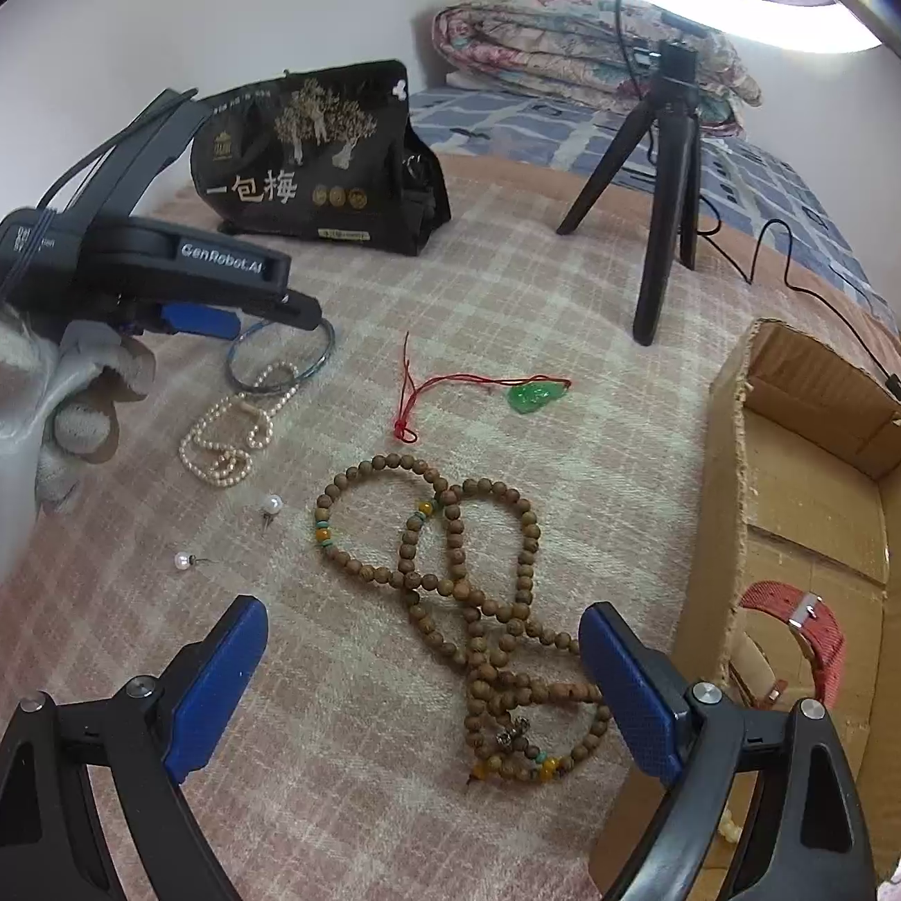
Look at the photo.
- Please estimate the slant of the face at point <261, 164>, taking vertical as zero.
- 10 degrees.
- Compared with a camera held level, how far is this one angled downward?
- 58 degrees.
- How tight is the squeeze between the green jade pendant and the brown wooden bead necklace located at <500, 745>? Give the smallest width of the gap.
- 45 millimetres.
